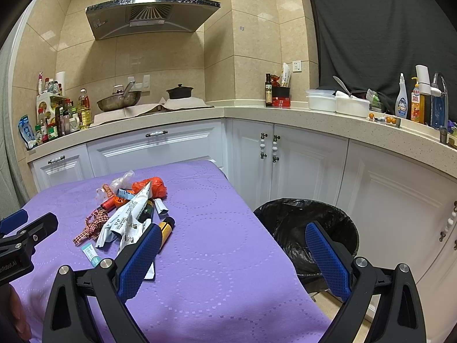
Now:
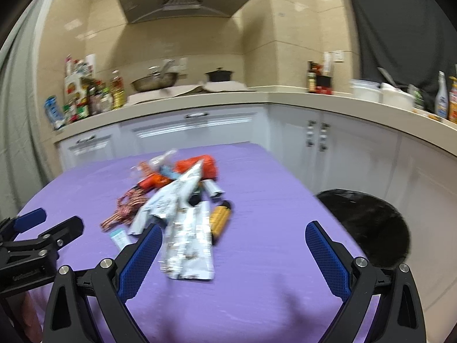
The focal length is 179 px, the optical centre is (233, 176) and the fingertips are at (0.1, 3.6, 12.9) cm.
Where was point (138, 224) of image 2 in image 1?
[102, 239]
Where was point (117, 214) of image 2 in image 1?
[86, 231]
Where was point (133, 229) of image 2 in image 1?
[98, 243]
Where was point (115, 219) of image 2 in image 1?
[84, 235]
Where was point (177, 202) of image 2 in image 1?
[129, 220]
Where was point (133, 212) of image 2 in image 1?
[98, 229]
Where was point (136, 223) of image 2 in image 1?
[100, 238]
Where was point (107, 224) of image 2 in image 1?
[79, 240]
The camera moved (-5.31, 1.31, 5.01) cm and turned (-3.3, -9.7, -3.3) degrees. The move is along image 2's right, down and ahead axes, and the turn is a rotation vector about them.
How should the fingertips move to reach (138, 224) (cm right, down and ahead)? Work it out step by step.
Same point in image 1: (102, 239)
Lens distortion: too large to triangulate
Depth by eye ≈ 21.0 cm
Right of the camera ≈ -12.8 cm
Down from the camera ≈ 6.6 cm
Offset = (right, down, depth) - fingertips = (-12.8, 6.6, 21.0) - (0.1, 3.6, 12.9) = (-12.9, 3.0, 8.1) cm
Would the fingertips close on that exact spot? no
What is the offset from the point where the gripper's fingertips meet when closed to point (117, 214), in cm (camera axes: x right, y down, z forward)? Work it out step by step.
Same point in image 1: (86, 231)
Lens distortion: too large to triangulate
Depth by eye ≈ 23.3 cm
Right of the camera ≈ -18.2 cm
Down from the camera ≈ 6.1 cm
Offset = (right, down, depth) - fingertips = (-18.2, 6.1, 23.3) - (0.1, 3.6, 12.9) = (-18.3, 2.5, 10.4) cm
Would the fingertips close on that exact spot? no
